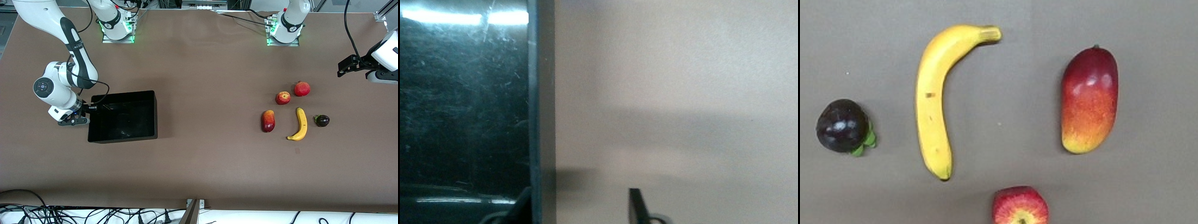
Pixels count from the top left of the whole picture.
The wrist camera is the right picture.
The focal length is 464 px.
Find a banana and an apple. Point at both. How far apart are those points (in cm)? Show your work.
Banana: pixel (936, 97), depth ≈ 53.0 cm
Apple: pixel (1019, 215), depth ≈ 52.2 cm
Gap in the image plane ≈ 16.4 cm
Depth gap = 53.0 − 52.2 = 0.8 cm
Total distance = √(gap in the image plane² + depth gap²) = √(16.4² + 0.8²) = 16.4 cm
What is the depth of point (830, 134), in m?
0.52
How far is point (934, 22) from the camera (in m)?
0.55
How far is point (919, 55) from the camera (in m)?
0.56
